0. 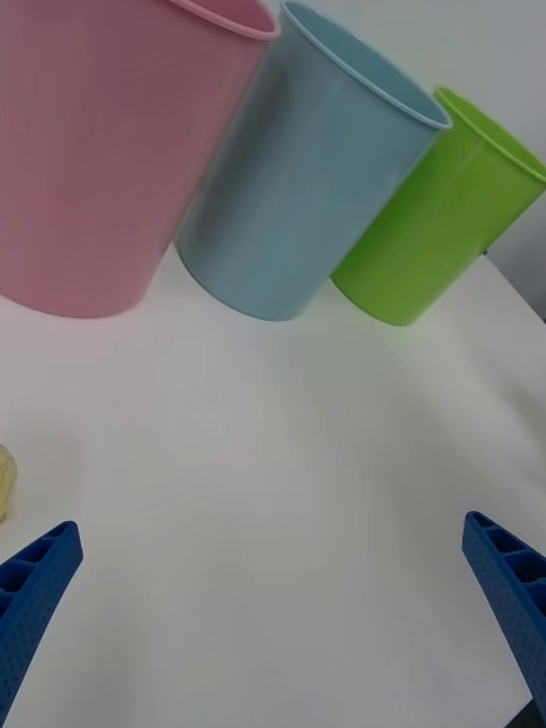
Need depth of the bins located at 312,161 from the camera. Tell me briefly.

0.398 m.

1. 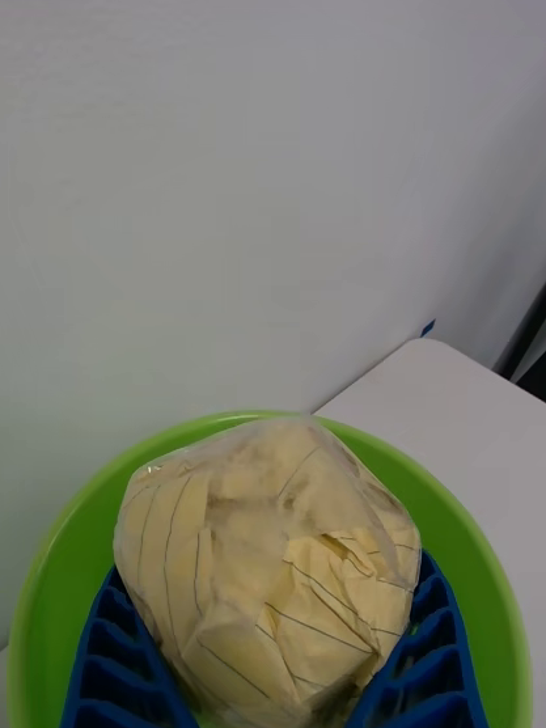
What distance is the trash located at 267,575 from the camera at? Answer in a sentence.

The trash located at 267,575 sits about 0.089 m away.

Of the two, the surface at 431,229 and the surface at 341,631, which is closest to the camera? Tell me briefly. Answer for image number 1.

The surface at 341,631, by the look of it.

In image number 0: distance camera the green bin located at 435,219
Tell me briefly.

Somewhere near 0.541 m.

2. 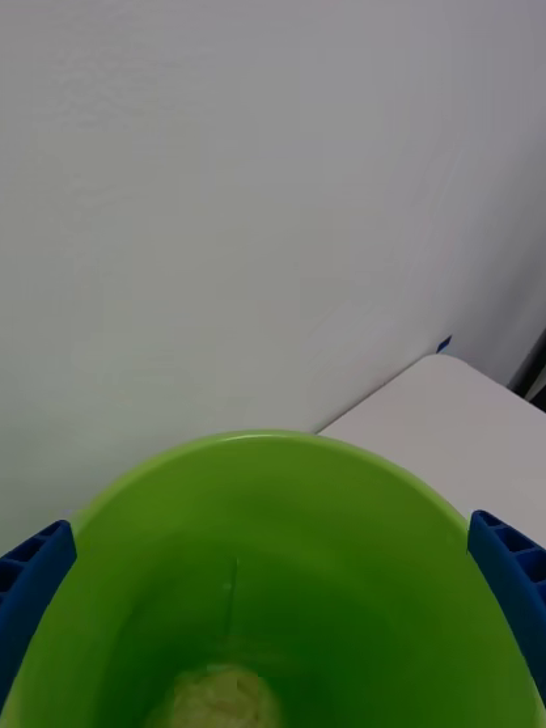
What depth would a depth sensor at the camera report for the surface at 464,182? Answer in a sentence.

It's about 0.454 m away.

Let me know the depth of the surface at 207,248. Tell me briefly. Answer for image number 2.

0.283 m.

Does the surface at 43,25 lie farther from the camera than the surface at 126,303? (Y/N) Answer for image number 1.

N

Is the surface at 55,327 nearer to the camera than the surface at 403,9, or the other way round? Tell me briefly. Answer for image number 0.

The surface at 55,327.

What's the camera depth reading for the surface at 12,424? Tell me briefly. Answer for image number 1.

Maybe 0.263 m.

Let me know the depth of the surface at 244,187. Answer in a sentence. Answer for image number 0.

I'd say 0.432 m.

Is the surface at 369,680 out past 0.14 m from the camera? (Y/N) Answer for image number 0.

Y

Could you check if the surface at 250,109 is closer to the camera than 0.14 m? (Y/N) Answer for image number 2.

N

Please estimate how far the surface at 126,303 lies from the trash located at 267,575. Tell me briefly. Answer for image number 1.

Best guess: 0.216 m.

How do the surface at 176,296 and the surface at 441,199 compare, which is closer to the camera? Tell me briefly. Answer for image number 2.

Should be the surface at 176,296.

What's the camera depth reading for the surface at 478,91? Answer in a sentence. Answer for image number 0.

I'd estimate 0.722 m.

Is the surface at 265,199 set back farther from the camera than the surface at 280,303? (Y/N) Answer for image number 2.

N

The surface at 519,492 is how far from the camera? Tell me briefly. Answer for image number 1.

0.490 m from the camera.

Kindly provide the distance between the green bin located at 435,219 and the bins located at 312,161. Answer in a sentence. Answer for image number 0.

That's roughly 0.200 m.

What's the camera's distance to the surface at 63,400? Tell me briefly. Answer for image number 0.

0.330 m or so.

